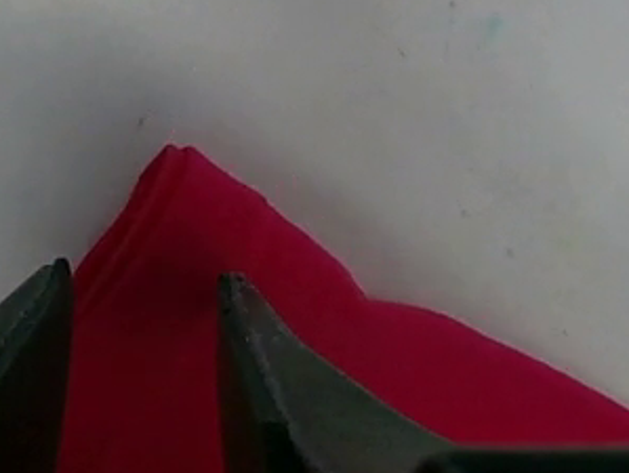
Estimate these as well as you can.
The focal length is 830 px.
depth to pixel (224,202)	17.0 centimeters
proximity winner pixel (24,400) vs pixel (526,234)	Pixel (24,400)
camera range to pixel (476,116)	19.2 centimeters
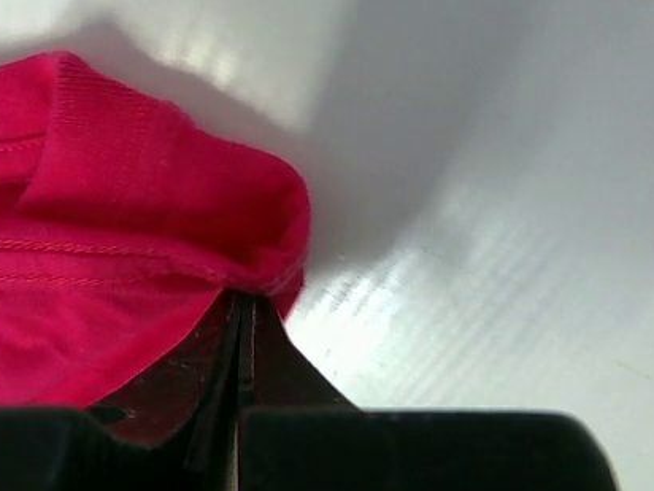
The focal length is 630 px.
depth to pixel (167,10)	11.9 centimeters
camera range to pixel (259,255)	14.0 centimeters
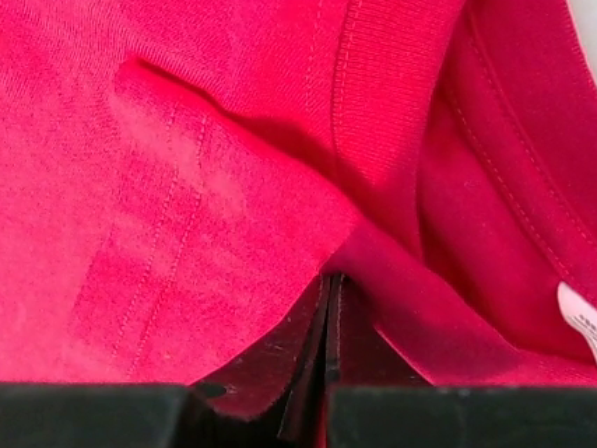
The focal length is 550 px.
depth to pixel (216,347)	16.4 centimeters
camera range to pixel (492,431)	3.1 centimeters
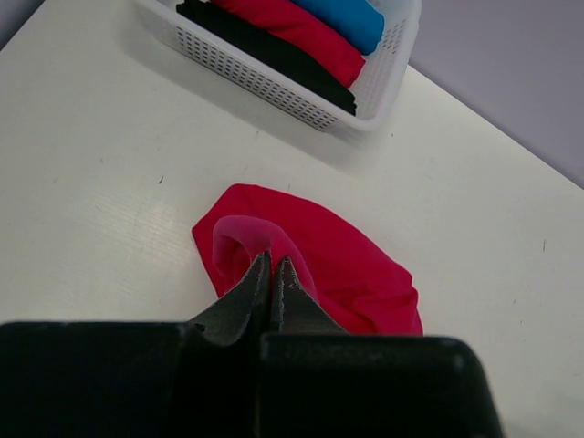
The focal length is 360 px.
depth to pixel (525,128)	65.1 centimeters
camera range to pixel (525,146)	68.7 centimeters
